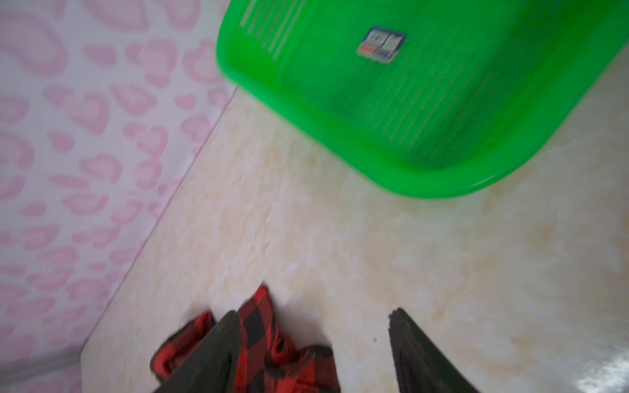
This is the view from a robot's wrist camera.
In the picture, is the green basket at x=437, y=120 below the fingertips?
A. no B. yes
A. no
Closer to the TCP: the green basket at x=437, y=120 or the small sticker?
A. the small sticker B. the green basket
B. the green basket
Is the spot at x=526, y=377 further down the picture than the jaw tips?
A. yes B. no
A. yes
